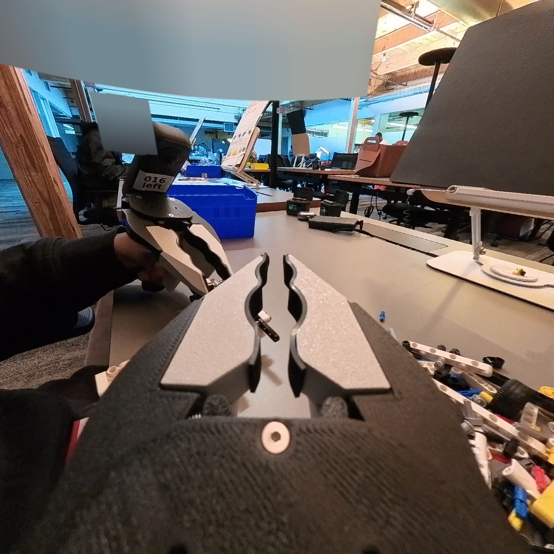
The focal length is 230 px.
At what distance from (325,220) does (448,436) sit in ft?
2.133

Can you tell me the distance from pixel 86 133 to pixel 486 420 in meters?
2.346

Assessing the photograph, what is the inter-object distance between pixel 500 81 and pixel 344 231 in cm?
37.7

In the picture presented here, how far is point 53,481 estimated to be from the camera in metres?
0.152

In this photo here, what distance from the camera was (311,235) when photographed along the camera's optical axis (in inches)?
24.09

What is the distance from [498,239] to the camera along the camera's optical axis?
3031 mm

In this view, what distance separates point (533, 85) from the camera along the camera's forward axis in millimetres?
334

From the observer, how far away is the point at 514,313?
0.313 m

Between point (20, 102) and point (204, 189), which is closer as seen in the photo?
point (204, 189)

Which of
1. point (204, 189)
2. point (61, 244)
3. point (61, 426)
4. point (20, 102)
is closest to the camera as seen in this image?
point (61, 426)

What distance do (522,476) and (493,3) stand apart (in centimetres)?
530.5

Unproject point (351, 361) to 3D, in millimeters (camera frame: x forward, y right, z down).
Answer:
(71, 23, 26)

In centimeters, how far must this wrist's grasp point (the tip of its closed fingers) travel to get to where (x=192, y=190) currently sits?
63.0

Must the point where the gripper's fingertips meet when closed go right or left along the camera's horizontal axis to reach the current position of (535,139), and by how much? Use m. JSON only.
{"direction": "right", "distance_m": 0.357}

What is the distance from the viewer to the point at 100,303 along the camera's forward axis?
41.6cm

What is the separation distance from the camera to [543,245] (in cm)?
293.2

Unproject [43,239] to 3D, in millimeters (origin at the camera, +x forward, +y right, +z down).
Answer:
(294, -296, -47)

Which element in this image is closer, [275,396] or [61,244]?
[275,396]

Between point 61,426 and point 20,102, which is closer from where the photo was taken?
point 61,426

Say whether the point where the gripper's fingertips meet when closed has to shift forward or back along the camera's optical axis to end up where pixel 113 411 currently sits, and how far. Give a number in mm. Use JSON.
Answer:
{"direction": "back", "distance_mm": 95}

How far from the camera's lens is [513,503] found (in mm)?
130

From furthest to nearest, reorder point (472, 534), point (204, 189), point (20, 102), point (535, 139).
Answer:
point (20, 102)
point (204, 189)
point (535, 139)
point (472, 534)

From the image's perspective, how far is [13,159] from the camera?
50.54 inches

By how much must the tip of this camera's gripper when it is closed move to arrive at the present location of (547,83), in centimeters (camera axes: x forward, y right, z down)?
(17.0, 37.5, -25.4)

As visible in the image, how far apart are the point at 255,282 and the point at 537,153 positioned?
454mm

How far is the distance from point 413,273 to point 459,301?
9.3 centimetres

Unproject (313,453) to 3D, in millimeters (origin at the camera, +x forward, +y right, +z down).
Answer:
(47, 7, 36)
